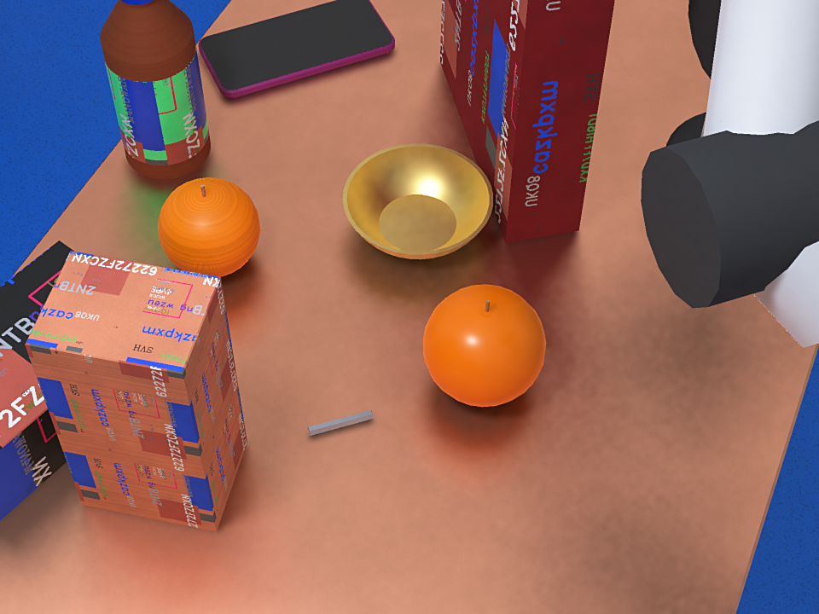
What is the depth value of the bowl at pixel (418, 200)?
approx. 40 in
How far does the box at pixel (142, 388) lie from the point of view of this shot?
approx. 29 in
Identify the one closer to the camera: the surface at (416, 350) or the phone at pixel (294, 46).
the surface at (416, 350)
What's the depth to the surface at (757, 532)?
approx. 34 in
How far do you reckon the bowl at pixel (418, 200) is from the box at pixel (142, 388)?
approx. 14 in
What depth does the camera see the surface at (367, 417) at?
approx. 36 in
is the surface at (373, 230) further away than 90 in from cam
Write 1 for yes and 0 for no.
0
